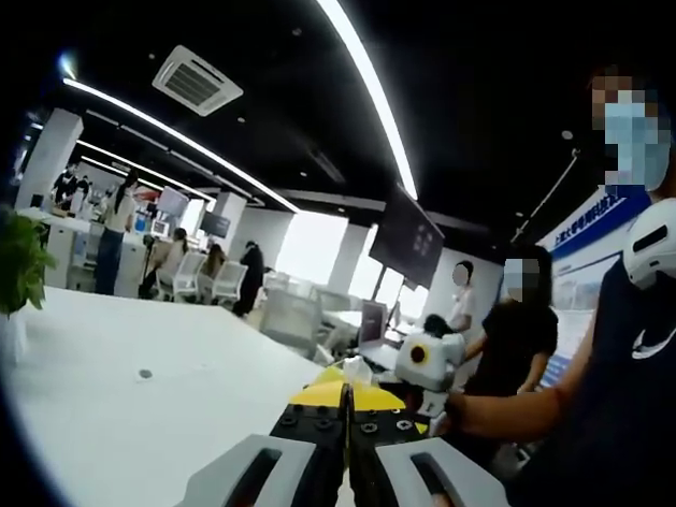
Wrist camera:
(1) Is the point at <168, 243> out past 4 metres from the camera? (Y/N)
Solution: N.
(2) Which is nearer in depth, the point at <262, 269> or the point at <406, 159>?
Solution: point at <406, 159>
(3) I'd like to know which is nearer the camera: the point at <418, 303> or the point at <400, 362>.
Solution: point at <400, 362>
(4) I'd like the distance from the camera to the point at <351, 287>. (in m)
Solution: 4.63
